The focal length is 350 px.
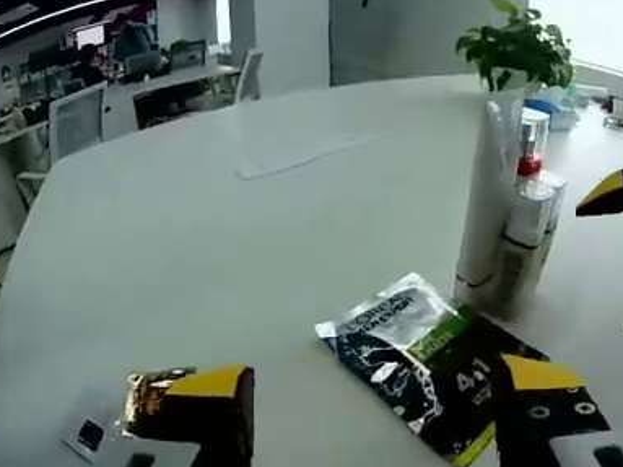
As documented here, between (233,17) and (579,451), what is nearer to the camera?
(579,451)

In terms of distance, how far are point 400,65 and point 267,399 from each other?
3.372 m

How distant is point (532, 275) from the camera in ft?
0.788

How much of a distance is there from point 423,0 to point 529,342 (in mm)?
3205

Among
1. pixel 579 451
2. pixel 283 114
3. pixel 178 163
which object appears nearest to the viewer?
pixel 579 451

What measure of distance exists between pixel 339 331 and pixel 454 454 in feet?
0.450

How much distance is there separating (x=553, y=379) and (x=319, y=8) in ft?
10.896

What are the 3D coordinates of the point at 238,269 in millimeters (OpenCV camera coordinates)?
(-79, 39, 366)

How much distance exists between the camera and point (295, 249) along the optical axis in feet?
1.262

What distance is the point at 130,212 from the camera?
0.497 meters

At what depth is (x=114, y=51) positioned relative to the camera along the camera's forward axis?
2.949m

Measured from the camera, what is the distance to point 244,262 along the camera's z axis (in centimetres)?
37.4

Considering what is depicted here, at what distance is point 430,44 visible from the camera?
8.574 feet

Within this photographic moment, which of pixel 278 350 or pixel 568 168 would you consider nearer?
pixel 278 350

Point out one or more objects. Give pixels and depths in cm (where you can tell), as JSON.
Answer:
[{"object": "potted plant", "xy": [514, 48], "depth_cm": 77.0}, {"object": "small card", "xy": [88, 435]}]

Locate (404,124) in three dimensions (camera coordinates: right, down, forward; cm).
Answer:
(21.1, -25.3, 75.1)

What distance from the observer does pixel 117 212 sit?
0.503 metres

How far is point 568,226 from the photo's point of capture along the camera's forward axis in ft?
1.178
